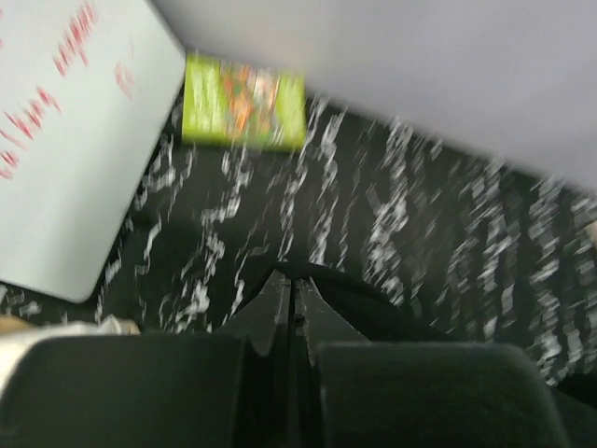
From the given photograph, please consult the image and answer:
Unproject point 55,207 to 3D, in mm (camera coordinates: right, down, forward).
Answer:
(-275, -22, 405)

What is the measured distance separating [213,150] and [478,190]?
0.51 meters

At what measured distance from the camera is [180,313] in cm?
50.2

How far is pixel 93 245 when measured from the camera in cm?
45.9

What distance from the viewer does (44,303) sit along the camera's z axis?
464mm

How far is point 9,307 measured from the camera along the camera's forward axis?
0.45 meters

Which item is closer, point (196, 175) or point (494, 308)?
point (196, 175)

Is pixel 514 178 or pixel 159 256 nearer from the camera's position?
pixel 159 256

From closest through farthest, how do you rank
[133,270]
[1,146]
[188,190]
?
[1,146], [133,270], [188,190]

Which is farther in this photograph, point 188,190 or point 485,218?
point 485,218

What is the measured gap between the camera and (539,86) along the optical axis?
22.00 inches

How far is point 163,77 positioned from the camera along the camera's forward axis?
553 mm

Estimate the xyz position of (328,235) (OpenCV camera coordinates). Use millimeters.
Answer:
(47, 13, 596)

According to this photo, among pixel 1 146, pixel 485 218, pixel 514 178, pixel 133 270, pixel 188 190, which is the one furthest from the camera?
pixel 514 178

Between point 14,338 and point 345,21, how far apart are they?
581 millimetres

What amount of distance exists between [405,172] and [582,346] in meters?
0.45

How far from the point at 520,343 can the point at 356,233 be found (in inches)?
13.54

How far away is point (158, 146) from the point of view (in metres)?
0.57

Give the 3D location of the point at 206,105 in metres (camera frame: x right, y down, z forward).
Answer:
(-0.151, -0.198, 0.586)

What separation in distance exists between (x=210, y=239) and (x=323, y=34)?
1.165ft

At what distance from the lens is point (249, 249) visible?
0.56 meters

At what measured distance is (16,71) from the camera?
35.7cm

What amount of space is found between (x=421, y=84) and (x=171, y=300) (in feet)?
1.71
